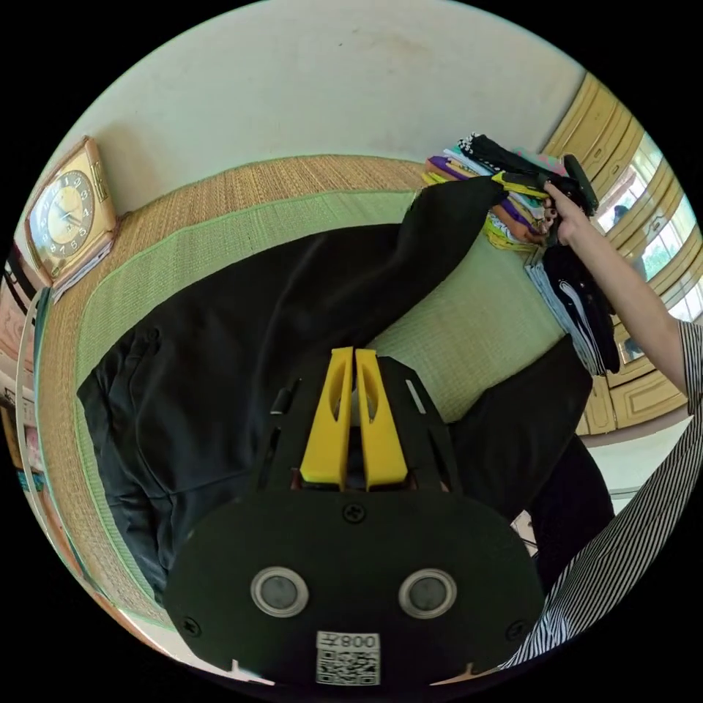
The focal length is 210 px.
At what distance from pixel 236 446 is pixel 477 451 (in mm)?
405

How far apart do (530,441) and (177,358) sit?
723mm

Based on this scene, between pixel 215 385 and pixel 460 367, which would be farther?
pixel 460 367

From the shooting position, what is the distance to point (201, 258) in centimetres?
34.7

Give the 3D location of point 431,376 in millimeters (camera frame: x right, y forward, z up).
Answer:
(142, 365, -35)

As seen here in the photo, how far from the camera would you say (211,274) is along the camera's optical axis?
327 mm

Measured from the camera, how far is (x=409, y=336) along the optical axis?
1.256 ft

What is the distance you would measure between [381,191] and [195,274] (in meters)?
0.600

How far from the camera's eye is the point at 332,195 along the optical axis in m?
0.487

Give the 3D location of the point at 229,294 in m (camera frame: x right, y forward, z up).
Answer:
(-0.227, 0.322, 0.116)

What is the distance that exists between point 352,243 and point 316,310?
0.184 m

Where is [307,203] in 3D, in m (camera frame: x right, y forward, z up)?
(-0.127, 0.457, 0.418)

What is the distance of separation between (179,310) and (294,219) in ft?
1.106

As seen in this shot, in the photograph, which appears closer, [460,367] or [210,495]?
[210,495]

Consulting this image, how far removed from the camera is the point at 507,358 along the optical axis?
1.379ft

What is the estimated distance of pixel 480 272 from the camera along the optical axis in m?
0.503

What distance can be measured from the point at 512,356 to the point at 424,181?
0.774 metres

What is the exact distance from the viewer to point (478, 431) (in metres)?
0.333

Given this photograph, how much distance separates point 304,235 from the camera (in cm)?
41.7

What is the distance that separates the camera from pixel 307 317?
1.104ft

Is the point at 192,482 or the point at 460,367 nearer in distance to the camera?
the point at 192,482
